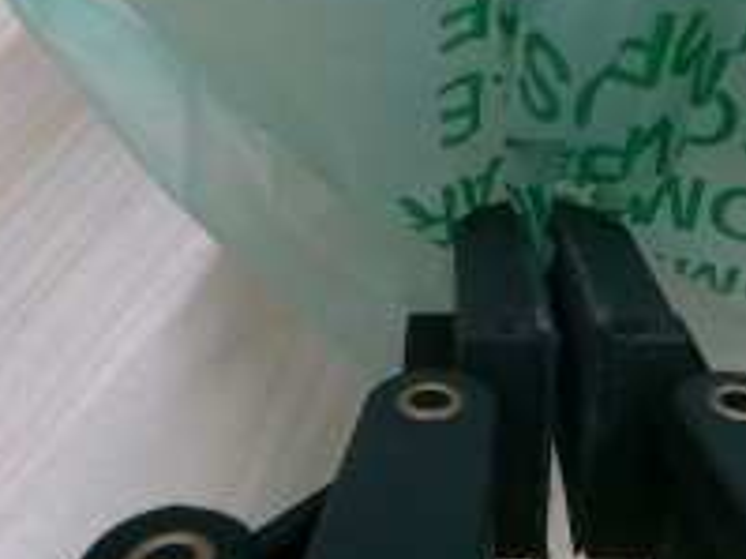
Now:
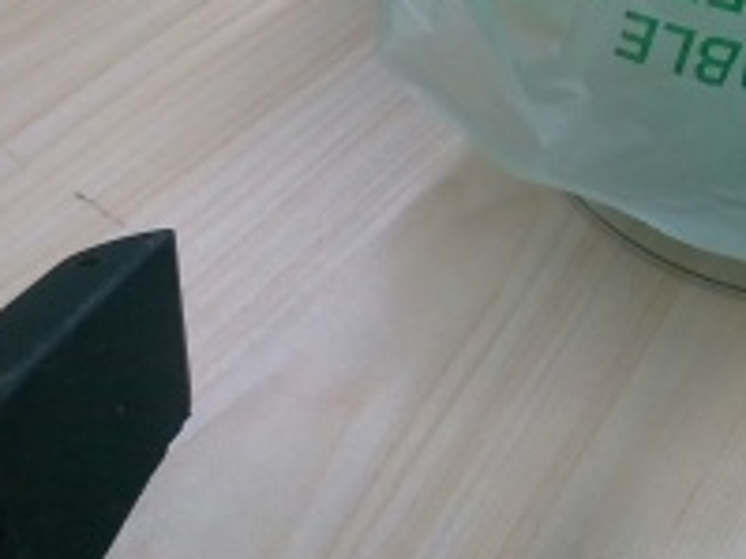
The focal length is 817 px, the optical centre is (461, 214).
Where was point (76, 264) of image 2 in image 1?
on the gripper
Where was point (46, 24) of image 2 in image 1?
out of view
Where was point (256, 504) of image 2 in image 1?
out of view
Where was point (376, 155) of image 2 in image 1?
[86, 292]
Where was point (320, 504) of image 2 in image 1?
out of view
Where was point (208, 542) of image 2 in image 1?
out of view
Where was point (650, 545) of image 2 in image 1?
out of view
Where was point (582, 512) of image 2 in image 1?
out of view
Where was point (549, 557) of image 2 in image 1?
out of view
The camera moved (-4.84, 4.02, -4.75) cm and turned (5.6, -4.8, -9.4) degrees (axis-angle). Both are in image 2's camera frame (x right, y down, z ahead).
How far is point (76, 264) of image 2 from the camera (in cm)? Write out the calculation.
Match in image 1: it moves with the camera, so can't triangulate
Depth ≈ 8.6 cm
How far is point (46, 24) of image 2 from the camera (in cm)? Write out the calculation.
Match in image 1: out of view, so can't triangulate
Depth ≈ 26.1 cm
